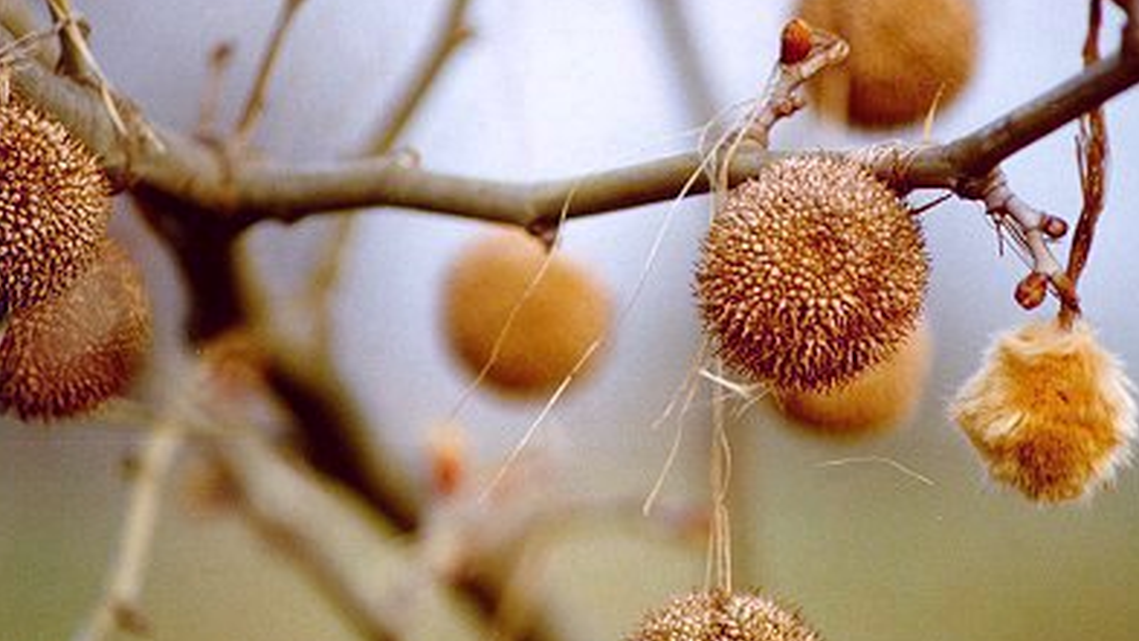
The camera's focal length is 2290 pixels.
Test: the fuzzy seed pod at (812, 274) width greater than 6.4 cm?
A. Yes B. No

B.

